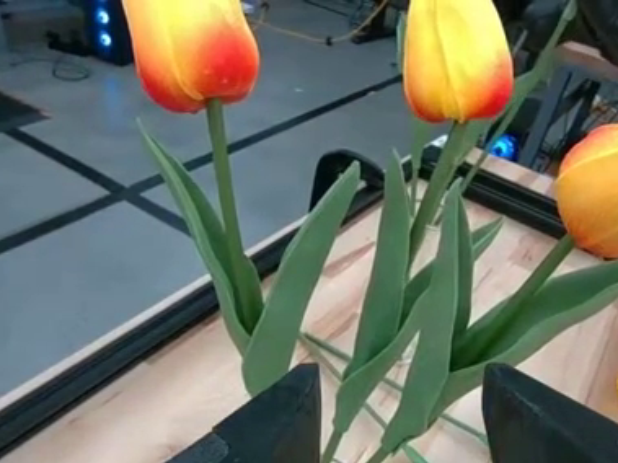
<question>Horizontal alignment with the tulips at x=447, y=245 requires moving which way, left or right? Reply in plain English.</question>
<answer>Right for the tulips at x=447, y=245.</answer>
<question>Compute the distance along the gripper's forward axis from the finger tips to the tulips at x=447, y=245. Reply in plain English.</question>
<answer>5.1 centimeters or so.</answer>
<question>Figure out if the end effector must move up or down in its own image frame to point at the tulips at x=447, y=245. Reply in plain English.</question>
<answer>Up, in the camera frame.</answer>
